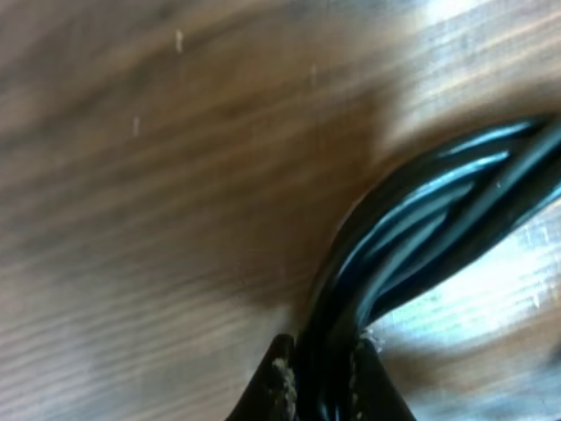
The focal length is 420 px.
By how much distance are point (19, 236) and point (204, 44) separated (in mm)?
61

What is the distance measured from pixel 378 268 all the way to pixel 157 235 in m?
0.051

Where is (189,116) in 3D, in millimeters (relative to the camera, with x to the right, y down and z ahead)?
(-18, -19, 87)

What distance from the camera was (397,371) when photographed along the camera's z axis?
115 millimetres

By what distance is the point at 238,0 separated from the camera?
0.256 feet

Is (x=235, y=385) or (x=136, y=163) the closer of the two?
(x=136, y=163)

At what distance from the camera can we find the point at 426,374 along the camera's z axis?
0.378 feet

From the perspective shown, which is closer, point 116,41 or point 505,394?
point 116,41

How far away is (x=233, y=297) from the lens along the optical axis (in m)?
0.106

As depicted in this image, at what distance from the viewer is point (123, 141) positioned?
90mm

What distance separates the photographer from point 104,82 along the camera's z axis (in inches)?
3.37

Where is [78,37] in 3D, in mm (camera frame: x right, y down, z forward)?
(-37, -32, 82)

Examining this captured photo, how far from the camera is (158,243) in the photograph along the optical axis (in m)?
0.100

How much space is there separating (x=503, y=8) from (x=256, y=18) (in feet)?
0.156

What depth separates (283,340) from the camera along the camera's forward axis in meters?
0.088

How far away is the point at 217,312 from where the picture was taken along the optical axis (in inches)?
4.27

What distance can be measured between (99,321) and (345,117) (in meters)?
0.079

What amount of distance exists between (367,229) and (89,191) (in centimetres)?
6.1

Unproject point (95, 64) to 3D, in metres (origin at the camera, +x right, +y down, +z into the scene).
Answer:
(-0.035, -0.028, 0.084)

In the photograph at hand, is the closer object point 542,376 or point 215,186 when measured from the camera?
point 215,186

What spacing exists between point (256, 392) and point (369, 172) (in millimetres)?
50
